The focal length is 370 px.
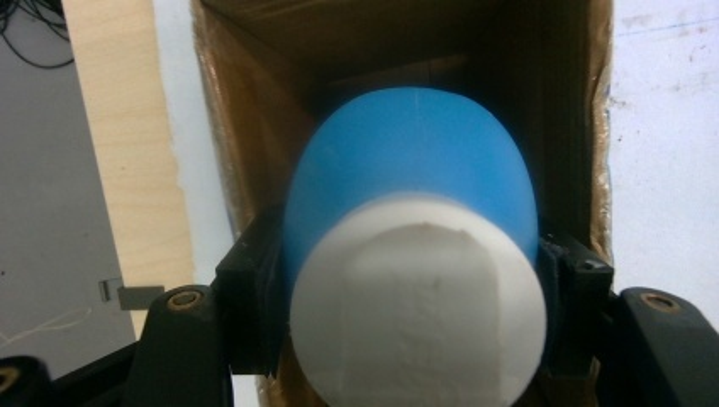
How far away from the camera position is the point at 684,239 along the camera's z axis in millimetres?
237

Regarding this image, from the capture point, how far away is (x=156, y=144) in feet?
0.944

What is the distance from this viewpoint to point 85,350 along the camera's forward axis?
105.9 centimetres

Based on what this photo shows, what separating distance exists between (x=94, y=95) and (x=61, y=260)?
992 mm

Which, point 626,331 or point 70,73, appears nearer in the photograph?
point 626,331

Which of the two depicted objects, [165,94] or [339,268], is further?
[165,94]

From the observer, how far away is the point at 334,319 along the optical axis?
0.061m

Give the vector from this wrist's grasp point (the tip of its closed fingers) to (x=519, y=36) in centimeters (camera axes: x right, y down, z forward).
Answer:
(4.5, -6.4, 1.3)

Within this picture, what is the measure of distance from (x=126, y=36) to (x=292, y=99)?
0.208 m

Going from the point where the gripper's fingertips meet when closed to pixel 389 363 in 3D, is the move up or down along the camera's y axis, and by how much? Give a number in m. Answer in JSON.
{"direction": "down", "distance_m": 0.020}

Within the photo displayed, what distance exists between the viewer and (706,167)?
0.755 feet

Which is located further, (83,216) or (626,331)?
(83,216)

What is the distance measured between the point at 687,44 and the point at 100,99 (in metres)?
0.412

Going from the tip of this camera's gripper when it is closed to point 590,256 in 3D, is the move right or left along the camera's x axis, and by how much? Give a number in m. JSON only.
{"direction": "right", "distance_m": 0.035}

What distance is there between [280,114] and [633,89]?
0.225 m

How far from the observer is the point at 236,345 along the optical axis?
7.4cm

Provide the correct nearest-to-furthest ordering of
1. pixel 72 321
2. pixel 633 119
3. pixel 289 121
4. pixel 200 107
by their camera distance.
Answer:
pixel 289 121 < pixel 633 119 < pixel 200 107 < pixel 72 321

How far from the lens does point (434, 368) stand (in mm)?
59

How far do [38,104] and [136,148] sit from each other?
97.4 centimetres

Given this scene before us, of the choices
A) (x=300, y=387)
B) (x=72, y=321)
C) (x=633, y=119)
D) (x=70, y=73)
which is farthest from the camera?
(x=72, y=321)

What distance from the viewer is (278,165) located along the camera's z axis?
0.438 feet

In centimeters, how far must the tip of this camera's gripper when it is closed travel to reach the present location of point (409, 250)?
5.4

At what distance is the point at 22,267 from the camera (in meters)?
1.044

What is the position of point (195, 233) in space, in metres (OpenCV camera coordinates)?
(-0.128, 0.024, 0.289)

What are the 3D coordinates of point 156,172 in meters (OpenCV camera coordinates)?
(-0.160, -0.024, 0.291)

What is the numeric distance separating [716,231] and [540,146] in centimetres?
21.5

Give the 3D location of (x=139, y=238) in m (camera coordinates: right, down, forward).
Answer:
(-0.181, 0.029, 0.303)
